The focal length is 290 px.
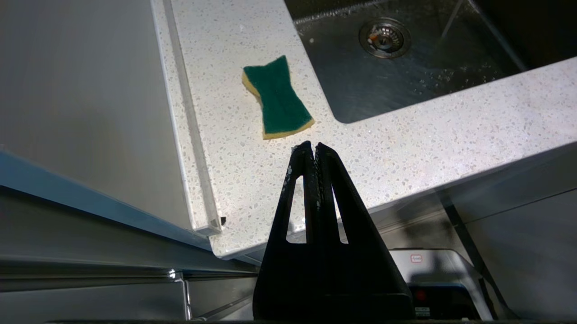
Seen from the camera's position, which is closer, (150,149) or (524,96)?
(150,149)

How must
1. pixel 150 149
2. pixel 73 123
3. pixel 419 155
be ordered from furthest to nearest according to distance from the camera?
pixel 419 155, pixel 150 149, pixel 73 123

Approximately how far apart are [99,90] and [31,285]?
0.347 feet

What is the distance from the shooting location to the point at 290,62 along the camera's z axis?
0.376 metres

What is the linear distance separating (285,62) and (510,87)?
0.270m

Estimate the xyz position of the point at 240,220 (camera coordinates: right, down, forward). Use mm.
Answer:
(-50, 56, 302)

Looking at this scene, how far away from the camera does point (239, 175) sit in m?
0.320

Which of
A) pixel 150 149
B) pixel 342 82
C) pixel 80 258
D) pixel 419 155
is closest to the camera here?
pixel 80 258

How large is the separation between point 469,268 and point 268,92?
2.714ft

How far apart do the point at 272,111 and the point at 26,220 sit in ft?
0.799

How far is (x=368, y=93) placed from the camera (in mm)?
620

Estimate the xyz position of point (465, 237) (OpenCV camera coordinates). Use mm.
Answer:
(604, 247, 1010)

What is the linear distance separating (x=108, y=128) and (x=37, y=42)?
0.165 feet

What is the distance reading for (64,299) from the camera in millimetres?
161

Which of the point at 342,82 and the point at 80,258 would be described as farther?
the point at 342,82

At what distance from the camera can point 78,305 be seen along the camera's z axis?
171 mm

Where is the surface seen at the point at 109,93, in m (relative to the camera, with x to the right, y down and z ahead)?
(-0.110, -0.044, 0.179)

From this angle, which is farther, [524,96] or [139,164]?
[524,96]

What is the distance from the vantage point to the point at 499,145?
0.321m

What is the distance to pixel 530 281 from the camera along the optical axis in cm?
79.6

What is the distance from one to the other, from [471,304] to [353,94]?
67.2cm

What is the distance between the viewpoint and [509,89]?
0.346 m

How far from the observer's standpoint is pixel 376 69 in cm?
64.5
